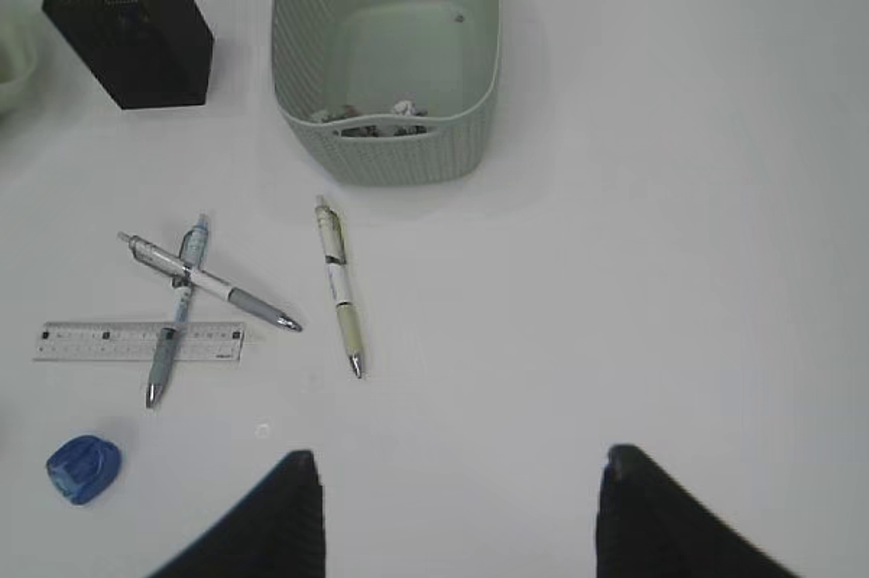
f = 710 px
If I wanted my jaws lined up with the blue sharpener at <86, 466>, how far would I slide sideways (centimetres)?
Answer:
23.6 centimetres to the left
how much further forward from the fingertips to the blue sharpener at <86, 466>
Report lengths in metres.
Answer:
approximately 0.291 metres
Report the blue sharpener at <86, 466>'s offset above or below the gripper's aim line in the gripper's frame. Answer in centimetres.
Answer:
20.6 centimetres down
